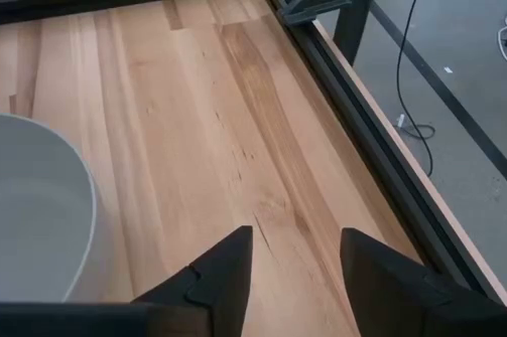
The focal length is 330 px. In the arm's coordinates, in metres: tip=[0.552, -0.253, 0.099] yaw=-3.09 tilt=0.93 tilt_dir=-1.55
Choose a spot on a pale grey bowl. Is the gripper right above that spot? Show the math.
Pale grey bowl: pixel (25, 197)
Spot straight below the gripper: (282, 310)
Gap right in the picture ≈ -0.173 m
Gap up in the picture ≈ 0.063 m
Picture right, in the arm's axes = (cos(yaw), sin(yaw)) = (cos(-3.09), sin(-3.09)) = (-0.999, -0.052)
Picture up, in the arm's axes = (-sin(yaw), cos(yaw)) = (0.052, -0.999)
Move = gap right × picture right + gap up × picture up = -0.173 × (-0.999, -0.052) + 0.063 × (0.052, -0.999) = (0.176, -0.054) m
Goal = tip + move = (0.552, -0.253) + (0.176, -0.054) = (0.728, -0.307) m
Distance to move = √(0.176² + (-0.054)²) = 0.184 m
Lined up (within 0.02 m)? 0.184 ≥ 0.02, so no
